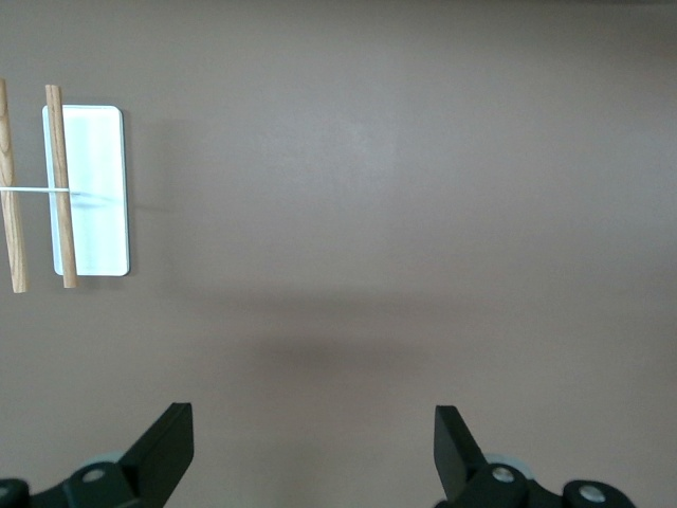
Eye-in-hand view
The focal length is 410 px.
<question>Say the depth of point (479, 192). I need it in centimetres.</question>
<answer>59.2 centimetres</answer>
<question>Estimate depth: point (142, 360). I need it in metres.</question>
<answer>0.618 metres</answer>
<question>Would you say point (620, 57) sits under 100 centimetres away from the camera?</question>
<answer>Yes</answer>
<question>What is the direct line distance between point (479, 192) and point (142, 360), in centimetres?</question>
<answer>56.2 centimetres</answer>
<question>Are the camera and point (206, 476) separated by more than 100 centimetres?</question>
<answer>No</answer>
